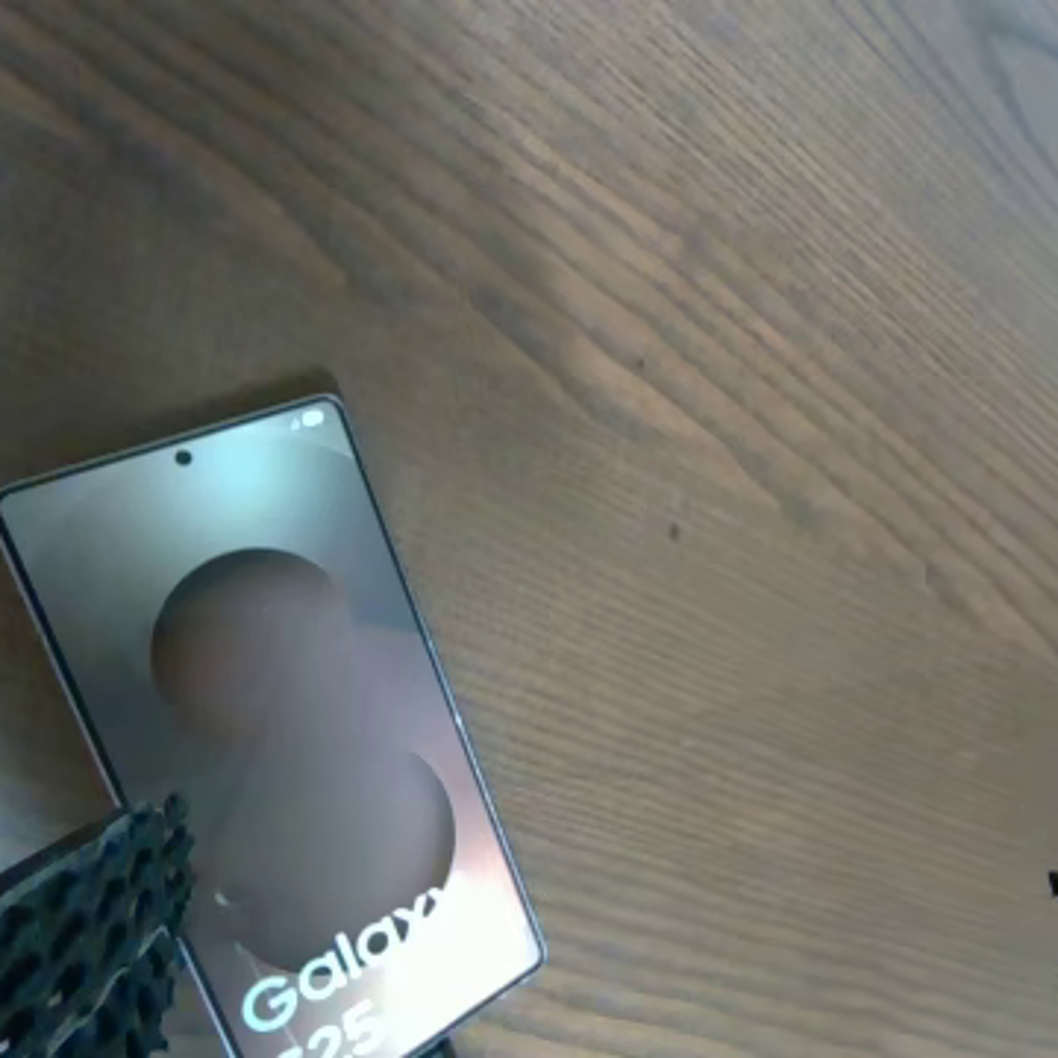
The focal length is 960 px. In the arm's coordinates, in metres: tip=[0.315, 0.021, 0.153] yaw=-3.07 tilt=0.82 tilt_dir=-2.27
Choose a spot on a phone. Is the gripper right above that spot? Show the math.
Phone: pixel (195, 548)
Spot straight below the gripper: (247, 726)
Gap right in the picture ≈ -0.013 m
Gap up in the picture ≈ 0.040 m
Picture right, in the arm's axes = (cos(yaw), sin(yaw)) = (cos(-3.07), sin(-3.07)) = (-0.997, -0.072)
Picture up, in the arm's axes = (-sin(yaw), cos(yaw)) = (0.072, -0.997)
Move = gap right * picture right + gap up * picture up = -0.013 * (-0.997, -0.072) + 0.040 * (0.072, -0.997) = (0.016, -0.039) m
New position = tip + move = (0.315, 0.021) + (0.016, -0.039) = (0.331, -0.018) m
Distance to move = sqrt(0.016^2 + (-0.039)^2) = 0.042 m
Lined up (within 0.02 m)? 0.042 >= 0.02, so no
